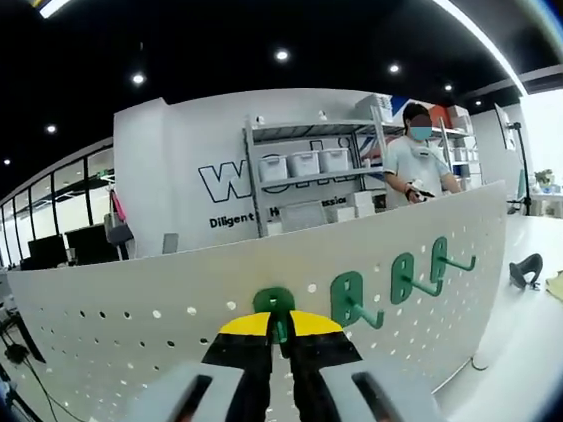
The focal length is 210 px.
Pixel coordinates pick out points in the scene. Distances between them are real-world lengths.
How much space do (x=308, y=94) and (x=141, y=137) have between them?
88.91 inches

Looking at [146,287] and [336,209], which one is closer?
[146,287]

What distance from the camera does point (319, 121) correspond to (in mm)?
2090

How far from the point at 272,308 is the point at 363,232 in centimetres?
7.6

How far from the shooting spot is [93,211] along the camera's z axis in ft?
7.86

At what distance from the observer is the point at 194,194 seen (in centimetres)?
235.3

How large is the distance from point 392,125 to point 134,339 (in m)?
2.95

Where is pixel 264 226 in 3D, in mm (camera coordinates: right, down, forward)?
(-172, 157, 2142)

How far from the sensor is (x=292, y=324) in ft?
0.29

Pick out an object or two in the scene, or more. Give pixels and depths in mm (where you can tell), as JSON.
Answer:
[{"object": "upright white pegboard", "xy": [132, 338], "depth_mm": 105}, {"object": "green hook", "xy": [274, 308]}]

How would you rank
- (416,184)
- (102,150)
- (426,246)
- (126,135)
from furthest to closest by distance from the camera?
1. (102,150)
2. (126,135)
3. (416,184)
4. (426,246)

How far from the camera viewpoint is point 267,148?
249.4cm

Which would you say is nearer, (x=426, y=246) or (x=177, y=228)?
(x=426, y=246)

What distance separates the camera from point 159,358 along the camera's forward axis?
0.11 metres

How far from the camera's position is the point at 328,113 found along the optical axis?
8.833 feet

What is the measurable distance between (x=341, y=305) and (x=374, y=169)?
2443mm

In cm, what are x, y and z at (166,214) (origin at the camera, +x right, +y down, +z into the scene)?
(-128.9, 3.7, 212.9)

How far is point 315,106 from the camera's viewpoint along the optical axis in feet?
8.69
